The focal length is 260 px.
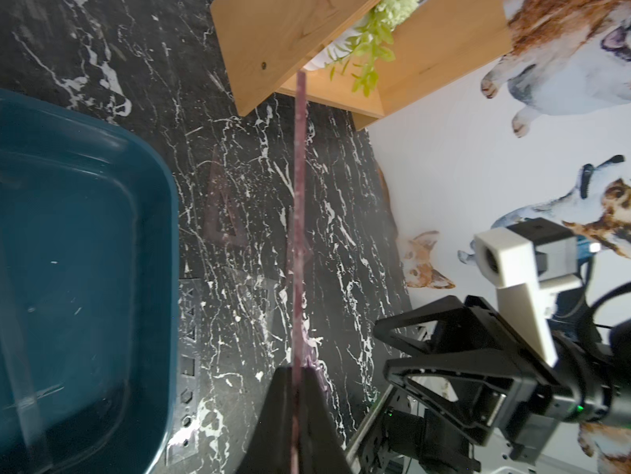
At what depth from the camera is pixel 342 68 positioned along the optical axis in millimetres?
293

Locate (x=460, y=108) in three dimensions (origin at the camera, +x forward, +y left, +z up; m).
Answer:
(0.622, -0.328, 0.273)

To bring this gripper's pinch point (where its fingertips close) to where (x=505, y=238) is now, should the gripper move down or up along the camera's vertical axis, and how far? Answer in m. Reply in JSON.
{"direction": "up", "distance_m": 0.048}

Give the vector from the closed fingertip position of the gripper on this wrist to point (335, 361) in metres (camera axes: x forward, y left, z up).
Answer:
(0.348, -0.038, -0.143)

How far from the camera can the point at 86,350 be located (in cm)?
20.3

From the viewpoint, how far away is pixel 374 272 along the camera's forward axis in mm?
597

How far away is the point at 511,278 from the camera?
0.636 ft

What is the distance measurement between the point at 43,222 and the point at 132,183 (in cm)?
7.0

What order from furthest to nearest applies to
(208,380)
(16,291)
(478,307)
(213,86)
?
(213,86), (208,380), (478,307), (16,291)

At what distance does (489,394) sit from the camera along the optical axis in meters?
0.20

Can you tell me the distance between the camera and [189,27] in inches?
12.97

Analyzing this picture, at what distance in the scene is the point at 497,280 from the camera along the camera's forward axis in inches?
8.02

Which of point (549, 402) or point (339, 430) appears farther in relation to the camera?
point (339, 430)

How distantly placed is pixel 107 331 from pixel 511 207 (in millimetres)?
738

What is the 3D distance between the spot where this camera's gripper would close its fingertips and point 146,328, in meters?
0.19

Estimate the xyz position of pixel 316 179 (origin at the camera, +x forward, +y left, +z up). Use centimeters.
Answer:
(49.0, -0.1, 10.0)

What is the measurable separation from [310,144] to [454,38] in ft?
1.06

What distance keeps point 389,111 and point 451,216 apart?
0.935 ft

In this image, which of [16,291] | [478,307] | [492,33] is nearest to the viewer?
[16,291]

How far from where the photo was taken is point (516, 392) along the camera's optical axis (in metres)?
0.19

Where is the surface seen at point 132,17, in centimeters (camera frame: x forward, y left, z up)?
(27.4, 20.3, 22.8)

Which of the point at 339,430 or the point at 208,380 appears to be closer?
the point at 208,380

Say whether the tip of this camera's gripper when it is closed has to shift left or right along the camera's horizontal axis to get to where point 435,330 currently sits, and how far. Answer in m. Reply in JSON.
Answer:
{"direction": "right", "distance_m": 0.117}

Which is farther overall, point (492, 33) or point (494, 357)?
point (492, 33)

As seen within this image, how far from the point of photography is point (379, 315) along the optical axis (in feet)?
1.92

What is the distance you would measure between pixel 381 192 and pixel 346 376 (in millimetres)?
420

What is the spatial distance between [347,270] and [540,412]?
1.124 feet
